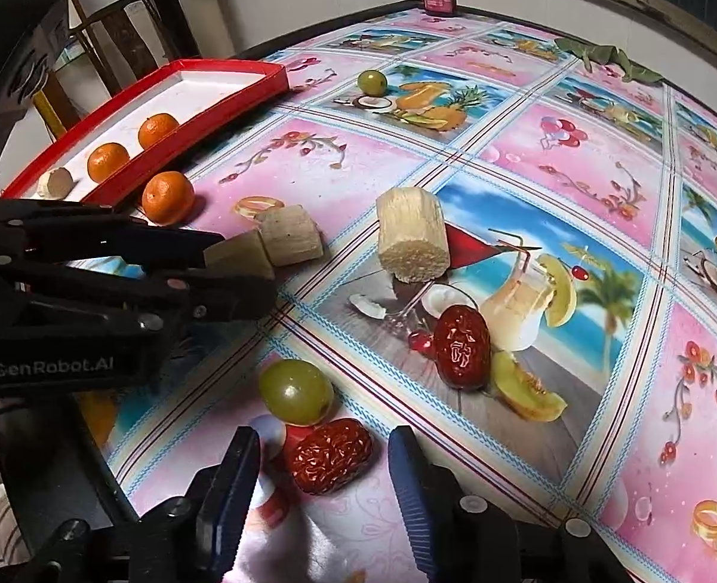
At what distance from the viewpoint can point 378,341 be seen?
149mm

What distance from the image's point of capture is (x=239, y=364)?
5.79 inches

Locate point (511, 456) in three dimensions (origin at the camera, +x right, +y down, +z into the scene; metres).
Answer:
(0.057, 0.057, 0.116)

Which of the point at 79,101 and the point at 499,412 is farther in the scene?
the point at 79,101

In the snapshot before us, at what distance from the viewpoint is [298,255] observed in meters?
0.163

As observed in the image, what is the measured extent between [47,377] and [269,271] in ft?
0.336

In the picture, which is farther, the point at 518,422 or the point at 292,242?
the point at 292,242

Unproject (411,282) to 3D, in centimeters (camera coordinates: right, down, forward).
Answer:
(2.4, -0.4, 16.5)

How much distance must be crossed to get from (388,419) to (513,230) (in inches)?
4.62

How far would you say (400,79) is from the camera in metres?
0.311

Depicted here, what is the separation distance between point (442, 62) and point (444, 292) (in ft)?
1.023

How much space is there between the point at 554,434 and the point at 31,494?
24.6 cm

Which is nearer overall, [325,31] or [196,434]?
[196,434]

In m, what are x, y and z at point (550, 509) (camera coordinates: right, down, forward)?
(0.072, 0.074, 0.102)

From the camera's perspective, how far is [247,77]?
1.052 feet

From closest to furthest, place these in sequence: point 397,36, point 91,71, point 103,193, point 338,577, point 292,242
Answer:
1. point 338,577
2. point 292,242
3. point 103,193
4. point 397,36
5. point 91,71

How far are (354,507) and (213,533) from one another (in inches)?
2.48

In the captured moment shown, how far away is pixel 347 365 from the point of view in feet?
0.470

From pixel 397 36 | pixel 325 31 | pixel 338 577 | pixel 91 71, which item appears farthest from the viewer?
pixel 91 71

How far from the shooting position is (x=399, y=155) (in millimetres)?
226

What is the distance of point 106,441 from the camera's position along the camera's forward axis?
0.128 meters

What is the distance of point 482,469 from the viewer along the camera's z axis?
114 mm

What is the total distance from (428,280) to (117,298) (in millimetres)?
126
